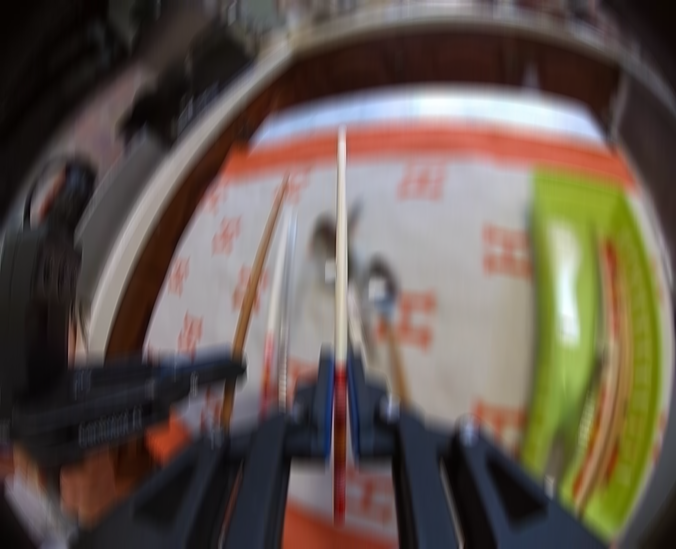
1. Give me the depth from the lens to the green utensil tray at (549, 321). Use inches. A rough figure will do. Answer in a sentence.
Looking through the camera, the green utensil tray at (549, 321) is about 5 inches away.
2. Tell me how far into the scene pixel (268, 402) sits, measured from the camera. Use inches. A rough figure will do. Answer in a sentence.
Measured from the camera, pixel (268, 402) is 8 inches away.
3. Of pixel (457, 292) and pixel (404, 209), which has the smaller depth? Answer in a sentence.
For pixel (457, 292) versus pixel (404, 209), closer to the camera is pixel (457, 292).
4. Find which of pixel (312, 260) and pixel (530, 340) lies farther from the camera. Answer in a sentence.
Out of pixel (312, 260) and pixel (530, 340), the one further from the camera is pixel (312, 260).
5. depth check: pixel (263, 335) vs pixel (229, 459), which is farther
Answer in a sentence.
Between pixel (263, 335) and pixel (229, 459), the one lying at greater depth is pixel (263, 335).
